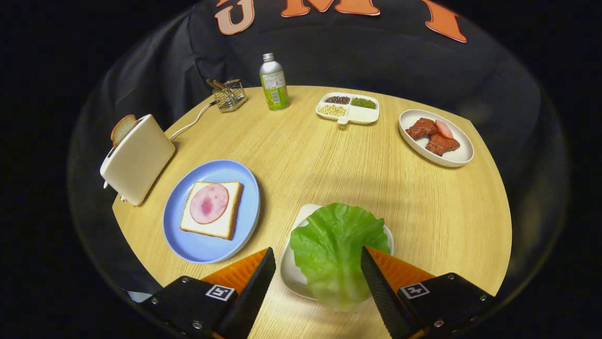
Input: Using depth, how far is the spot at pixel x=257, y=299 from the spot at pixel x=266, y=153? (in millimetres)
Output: 307mm
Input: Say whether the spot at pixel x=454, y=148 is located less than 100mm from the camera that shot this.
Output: No
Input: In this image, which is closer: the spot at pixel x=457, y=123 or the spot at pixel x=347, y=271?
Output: The spot at pixel x=347, y=271
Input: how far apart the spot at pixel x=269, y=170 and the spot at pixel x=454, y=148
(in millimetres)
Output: 414mm
